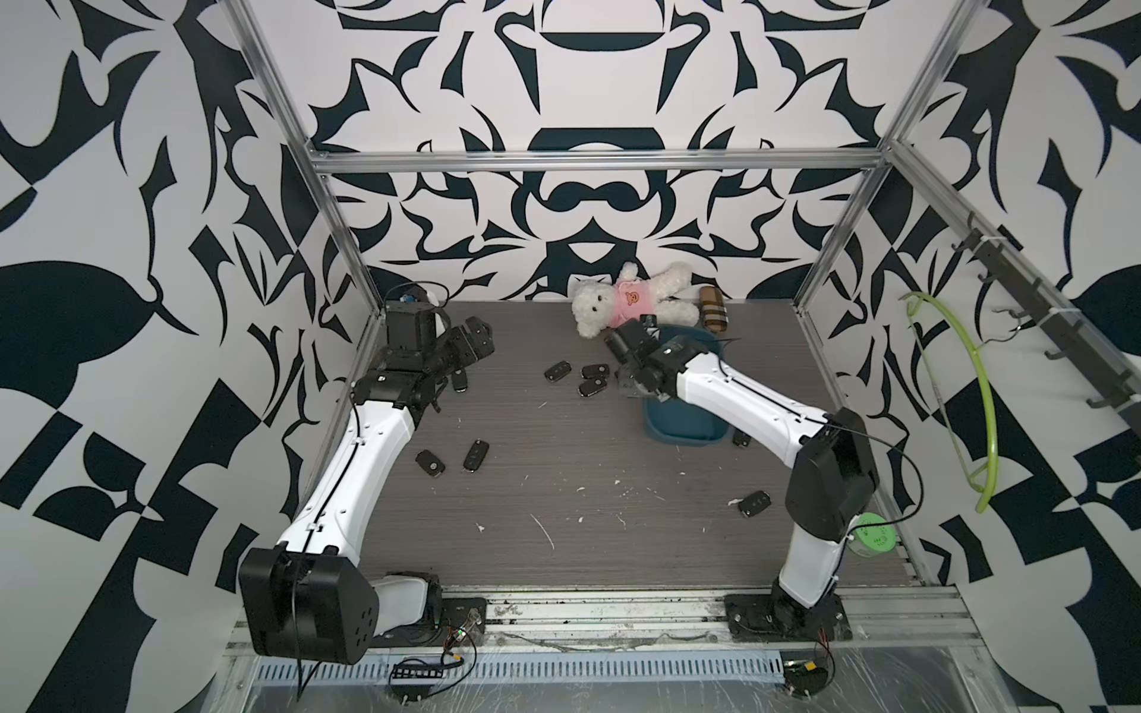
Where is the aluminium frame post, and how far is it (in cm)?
(344, 230), 105.6 cm
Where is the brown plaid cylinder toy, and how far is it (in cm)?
(715, 314), 116.4 cm
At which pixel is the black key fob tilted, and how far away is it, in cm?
(556, 371), 106.2 cm
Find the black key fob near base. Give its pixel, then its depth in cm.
(752, 507), 86.6 cm
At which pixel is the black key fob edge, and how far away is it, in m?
(588, 372), 1.065 m
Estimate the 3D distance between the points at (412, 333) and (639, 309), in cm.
65.7
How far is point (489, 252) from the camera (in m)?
1.137
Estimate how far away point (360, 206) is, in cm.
103.1
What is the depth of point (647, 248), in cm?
113.8
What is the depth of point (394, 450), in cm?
52.1
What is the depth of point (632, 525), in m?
0.860
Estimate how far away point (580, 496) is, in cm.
89.8
